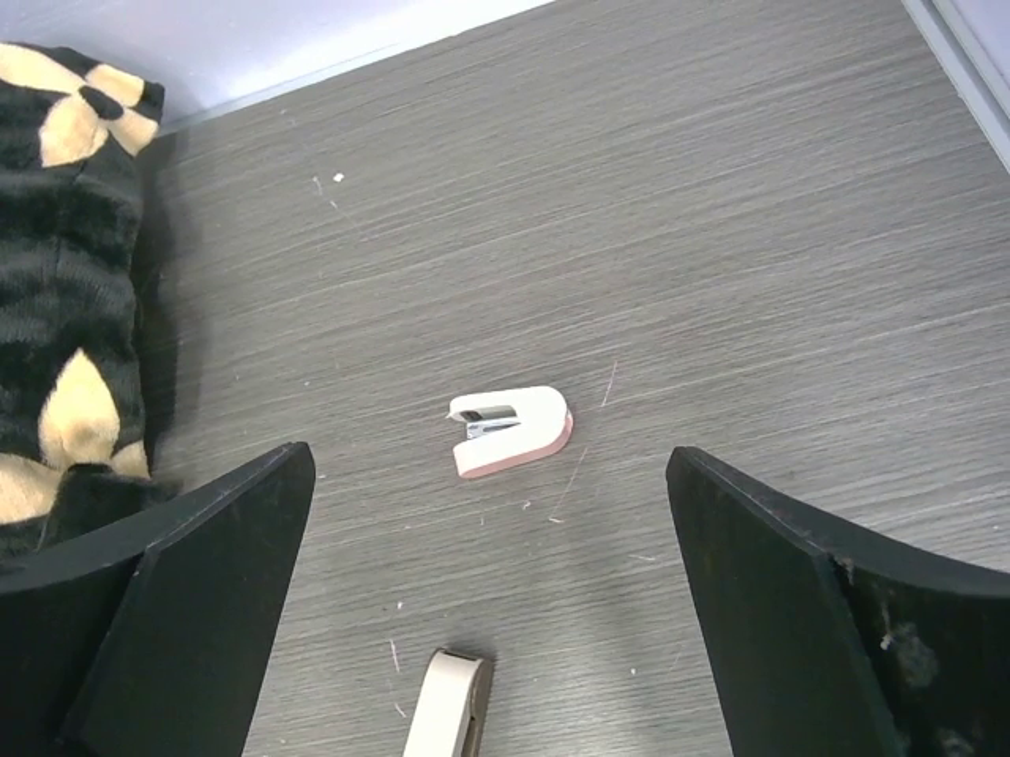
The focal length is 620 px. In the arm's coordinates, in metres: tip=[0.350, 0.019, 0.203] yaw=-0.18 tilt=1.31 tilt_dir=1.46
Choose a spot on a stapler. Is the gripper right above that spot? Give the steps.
Stapler: at (507, 432)
Spot straight below the gripper: (583, 568)
Error right in the image ≈ -0.032 m
Error up in the image ≈ 0.066 m
Image right, in the arm's axes = (cos(yaw), sin(yaw)) = (cos(-0.18), sin(-0.18)) = (0.984, -0.179)
Image up, in the arm's axes = (-sin(yaw), cos(yaw)) = (0.179, 0.984)
Move = error right * image right + error up * image up = -0.032 * (0.984, -0.179) + 0.066 * (0.179, 0.984) = (-0.020, 0.071) m
Goal = tip + move = (0.350, 0.019) + (-0.020, 0.071) = (0.330, 0.090) m
Length of the move = sqrt((-0.020)^2 + 0.071^2) = 0.074 m
Lined up (within 0.02 m)? 0.074 >= 0.02, so no
